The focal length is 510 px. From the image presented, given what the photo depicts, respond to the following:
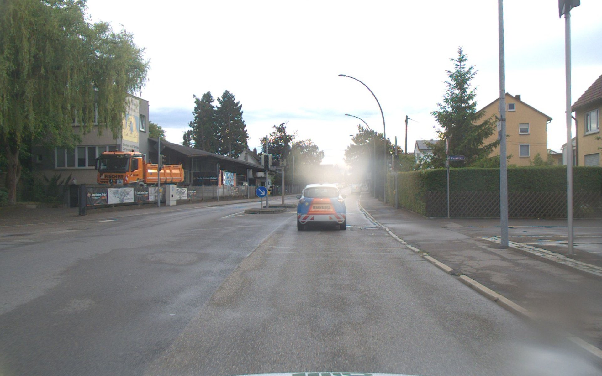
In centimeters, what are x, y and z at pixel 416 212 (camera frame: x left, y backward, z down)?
(-540, -2466, 127)

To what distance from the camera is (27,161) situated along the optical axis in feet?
133

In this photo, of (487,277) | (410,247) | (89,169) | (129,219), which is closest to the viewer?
(487,277)

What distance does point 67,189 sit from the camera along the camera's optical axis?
39.5 meters

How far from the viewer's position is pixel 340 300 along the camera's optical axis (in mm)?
6713

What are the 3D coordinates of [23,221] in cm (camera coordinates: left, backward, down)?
(1244, -2232, 153)

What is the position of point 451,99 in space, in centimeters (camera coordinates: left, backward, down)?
(-930, -3222, -517)

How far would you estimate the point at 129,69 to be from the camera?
28.1 metres

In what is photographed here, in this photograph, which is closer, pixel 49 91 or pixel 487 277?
pixel 487 277

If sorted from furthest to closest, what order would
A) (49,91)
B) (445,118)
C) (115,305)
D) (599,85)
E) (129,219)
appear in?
(599,85) > (445,118) > (49,91) > (129,219) > (115,305)

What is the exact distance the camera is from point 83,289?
7.18 meters

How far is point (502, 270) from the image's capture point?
8612mm

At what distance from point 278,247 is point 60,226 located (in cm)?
1092

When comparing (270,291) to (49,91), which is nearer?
(270,291)

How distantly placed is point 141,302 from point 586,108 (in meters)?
35.2

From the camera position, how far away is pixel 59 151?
3979 cm

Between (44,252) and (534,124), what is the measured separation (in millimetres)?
63556

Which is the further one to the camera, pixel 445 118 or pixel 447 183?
pixel 445 118

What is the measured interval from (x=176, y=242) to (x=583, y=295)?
9610mm

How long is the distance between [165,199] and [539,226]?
27155 millimetres

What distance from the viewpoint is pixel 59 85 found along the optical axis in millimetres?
24510

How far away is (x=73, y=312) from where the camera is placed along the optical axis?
5.96 meters

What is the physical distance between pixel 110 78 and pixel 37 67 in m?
3.42
